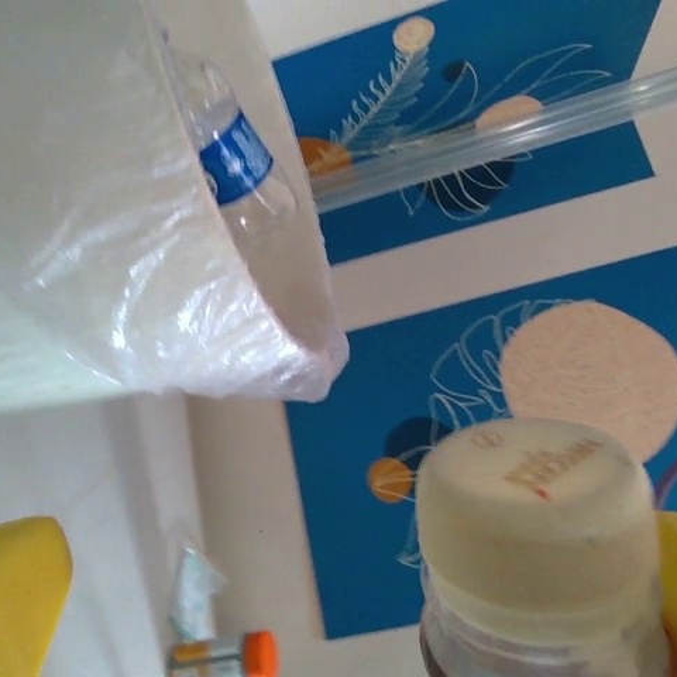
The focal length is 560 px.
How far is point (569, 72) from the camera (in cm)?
76.4
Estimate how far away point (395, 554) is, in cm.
74.9
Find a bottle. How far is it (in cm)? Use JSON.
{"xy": [253, 191], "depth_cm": 36.0}
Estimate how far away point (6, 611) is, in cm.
7.9
